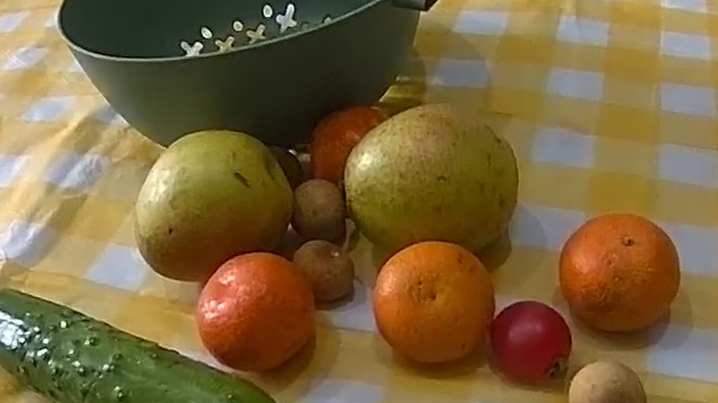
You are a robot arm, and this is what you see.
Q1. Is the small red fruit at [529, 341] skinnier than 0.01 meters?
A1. No

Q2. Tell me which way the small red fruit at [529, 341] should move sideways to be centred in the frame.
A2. Left

